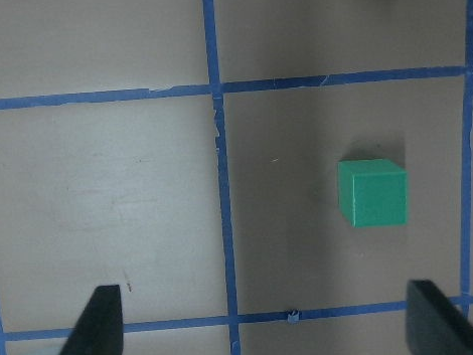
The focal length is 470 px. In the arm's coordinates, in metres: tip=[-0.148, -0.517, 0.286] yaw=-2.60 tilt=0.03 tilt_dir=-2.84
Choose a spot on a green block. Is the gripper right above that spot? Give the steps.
Green block: pixel (372, 186)
Spot straight below the gripper: (230, 148)
Offset right in the image ≈ 0.124 m
Offset up in the image ≈ -0.029 m
Image right, in the arm's axes = (cos(yaw), sin(yaw)) = (cos(-2.60), sin(-2.60)) = (-0.857, -0.516)
Image up, in the arm's axes = (-sin(yaw), cos(yaw)) = (0.516, -0.857)
Move = offset right × image right + offset up × image up = 0.124 × (-0.857, -0.516) + (-0.029) × (0.516, -0.857) = (-0.121, -0.039) m
Target = tip + move = (-0.148, -0.517) + (-0.121, -0.039) = (-0.269, -0.556) m
Length of the move = √((-0.121)² + (-0.039)²) = 0.127 m
Lined up (within 0.02 m)? 0.127 ≥ 0.02, so no
